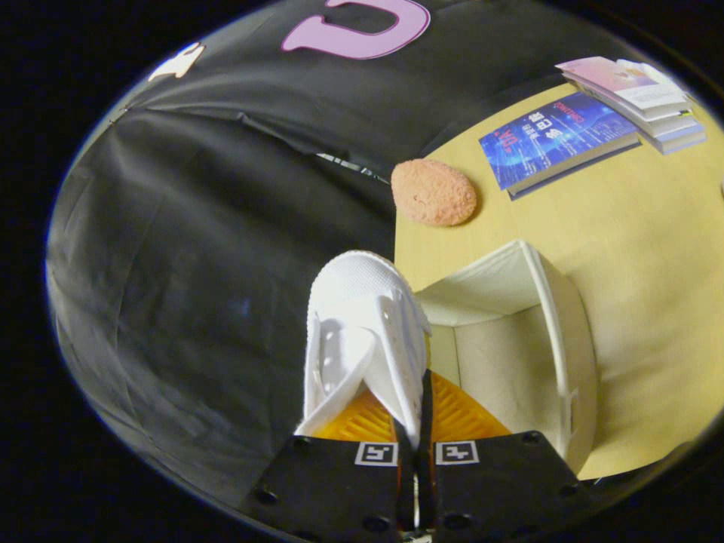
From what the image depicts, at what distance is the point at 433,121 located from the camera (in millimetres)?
540

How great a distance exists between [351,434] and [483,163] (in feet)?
1.667

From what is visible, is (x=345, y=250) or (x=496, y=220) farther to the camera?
(x=345, y=250)

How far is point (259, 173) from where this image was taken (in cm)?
56.4

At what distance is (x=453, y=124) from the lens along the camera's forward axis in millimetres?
538

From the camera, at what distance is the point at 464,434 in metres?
0.068

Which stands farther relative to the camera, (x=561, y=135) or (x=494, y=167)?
(x=494, y=167)

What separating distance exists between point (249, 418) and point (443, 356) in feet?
1.453

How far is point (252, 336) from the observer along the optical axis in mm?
471

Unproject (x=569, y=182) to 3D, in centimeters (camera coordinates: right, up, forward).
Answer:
(27.7, 15.1, 23.4)

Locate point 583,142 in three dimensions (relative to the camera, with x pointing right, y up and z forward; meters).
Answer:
(0.278, 0.211, 0.184)

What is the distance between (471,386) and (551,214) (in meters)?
0.291

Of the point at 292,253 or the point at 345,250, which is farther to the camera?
the point at 345,250

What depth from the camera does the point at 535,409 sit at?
179 mm

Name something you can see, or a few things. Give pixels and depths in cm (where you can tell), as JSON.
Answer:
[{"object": "yellow table", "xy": [650, 302]}, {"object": "storage box", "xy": [529, 339], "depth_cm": 22.5}, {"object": "blue book", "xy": [558, 143], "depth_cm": 21.9}, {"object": "white shoe", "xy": [363, 332]}]

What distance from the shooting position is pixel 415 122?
55.0 cm

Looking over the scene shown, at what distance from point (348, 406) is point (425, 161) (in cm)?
43.1

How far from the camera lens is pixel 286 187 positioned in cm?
59.2
